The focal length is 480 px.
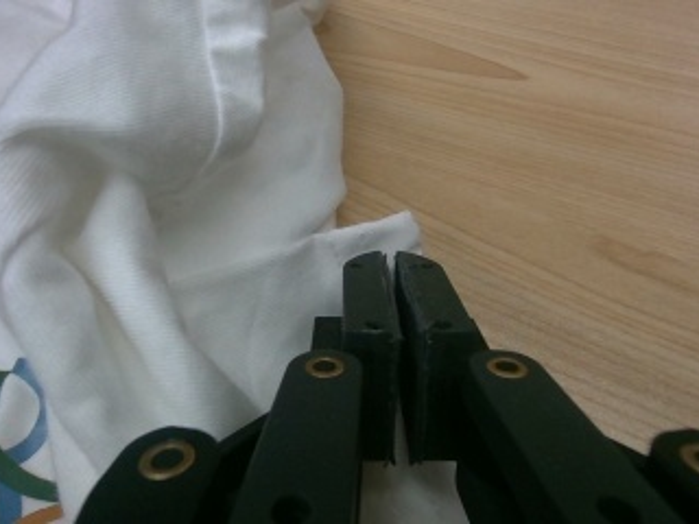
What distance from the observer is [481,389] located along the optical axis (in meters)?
0.07

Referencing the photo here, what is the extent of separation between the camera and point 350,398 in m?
0.06

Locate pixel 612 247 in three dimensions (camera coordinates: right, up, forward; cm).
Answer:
(6.7, 0.4, 12.0)

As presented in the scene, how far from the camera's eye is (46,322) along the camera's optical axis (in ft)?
0.28

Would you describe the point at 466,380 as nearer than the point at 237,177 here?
Yes

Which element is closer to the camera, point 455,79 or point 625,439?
point 625,439

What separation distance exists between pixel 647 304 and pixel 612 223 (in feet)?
0.08

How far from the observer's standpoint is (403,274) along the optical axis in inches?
3.60

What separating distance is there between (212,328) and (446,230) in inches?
2.60

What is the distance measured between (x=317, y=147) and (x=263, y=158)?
0.61 inches

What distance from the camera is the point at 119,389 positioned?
0.279 feet

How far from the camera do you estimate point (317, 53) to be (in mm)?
153

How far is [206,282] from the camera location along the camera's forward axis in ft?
0.33

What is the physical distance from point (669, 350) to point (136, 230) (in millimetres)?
119

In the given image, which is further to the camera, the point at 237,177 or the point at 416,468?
the point at 237,177

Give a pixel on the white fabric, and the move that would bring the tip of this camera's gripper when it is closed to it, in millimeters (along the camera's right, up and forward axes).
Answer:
[160, 164], offset (-50, 28, -7)

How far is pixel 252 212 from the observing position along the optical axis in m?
0.11

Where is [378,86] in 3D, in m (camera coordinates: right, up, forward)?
(0.010, 0.058, 0.157)
